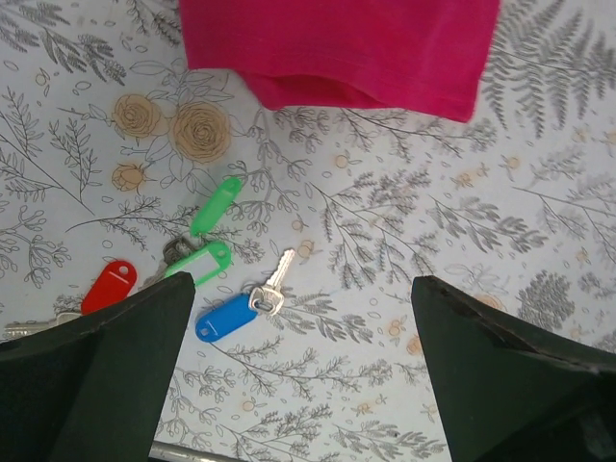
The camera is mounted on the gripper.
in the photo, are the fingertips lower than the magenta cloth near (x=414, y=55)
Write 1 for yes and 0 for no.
1
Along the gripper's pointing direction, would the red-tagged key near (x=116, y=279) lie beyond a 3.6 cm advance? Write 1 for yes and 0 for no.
1
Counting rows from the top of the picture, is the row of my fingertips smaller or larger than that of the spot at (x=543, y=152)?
Larger
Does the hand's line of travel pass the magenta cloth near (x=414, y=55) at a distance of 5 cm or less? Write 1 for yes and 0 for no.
0
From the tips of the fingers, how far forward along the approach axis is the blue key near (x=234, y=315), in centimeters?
4.8 cm
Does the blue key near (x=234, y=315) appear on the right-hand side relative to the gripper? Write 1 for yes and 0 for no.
0
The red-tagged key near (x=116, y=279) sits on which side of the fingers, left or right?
Left
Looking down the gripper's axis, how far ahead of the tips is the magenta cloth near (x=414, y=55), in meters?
0.151 m
